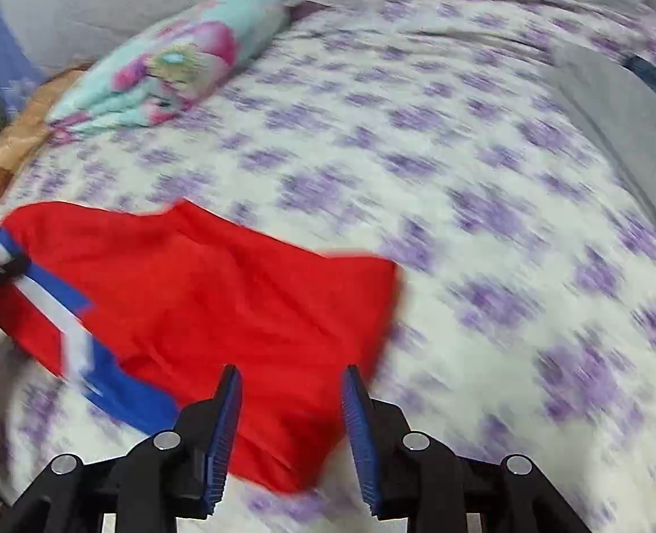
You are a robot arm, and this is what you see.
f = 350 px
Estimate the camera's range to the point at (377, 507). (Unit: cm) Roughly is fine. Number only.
6
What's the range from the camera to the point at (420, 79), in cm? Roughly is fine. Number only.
44
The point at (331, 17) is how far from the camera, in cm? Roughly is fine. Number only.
62
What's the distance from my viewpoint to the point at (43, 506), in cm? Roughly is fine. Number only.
4
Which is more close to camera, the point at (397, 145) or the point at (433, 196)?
point at (433, 196)
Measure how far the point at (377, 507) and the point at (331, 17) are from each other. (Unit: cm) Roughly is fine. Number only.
81
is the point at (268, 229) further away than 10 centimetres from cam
Yes.
